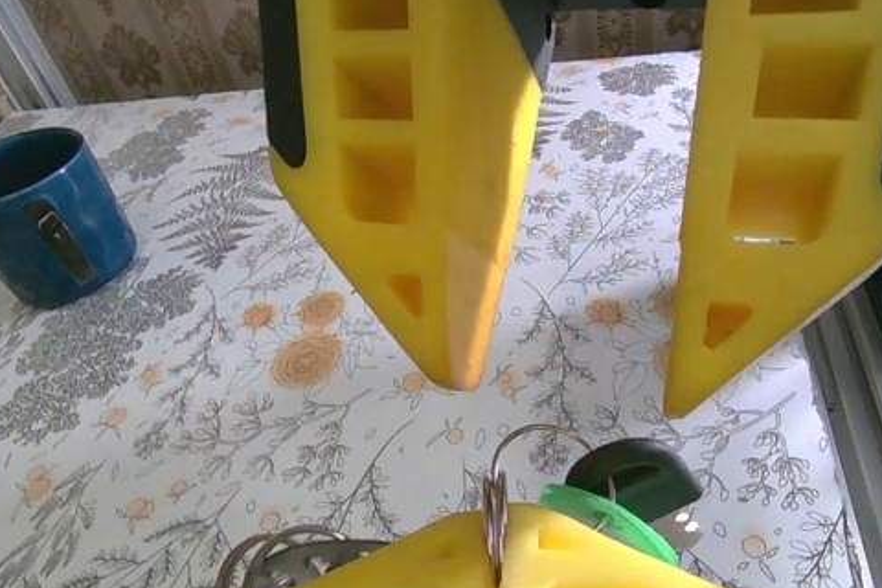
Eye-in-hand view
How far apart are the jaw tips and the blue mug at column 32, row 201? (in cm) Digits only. 41.6
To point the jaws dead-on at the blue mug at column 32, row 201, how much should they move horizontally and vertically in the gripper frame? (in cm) left by 26.3; down by 6.3
